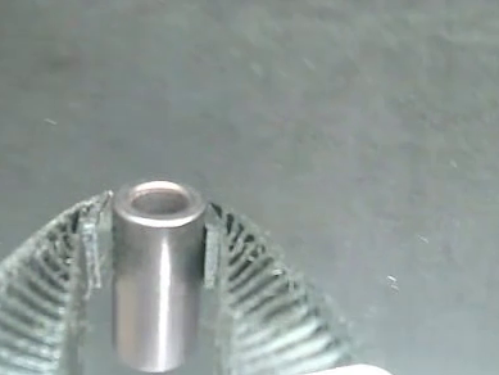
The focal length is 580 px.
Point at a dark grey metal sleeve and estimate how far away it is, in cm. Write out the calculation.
Pixel: (159, 227)
Endpoints: (159, 181), (159, 371)
Apparent size = 371 - 181 = 190 px
Actual size ≈ 4.0 cm
Distance = focal length · actual size / apparent size = 580 · 4.0 / 190 = 12.2 cm
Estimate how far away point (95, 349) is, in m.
0.23
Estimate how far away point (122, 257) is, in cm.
12.0
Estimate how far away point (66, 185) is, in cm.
22.9
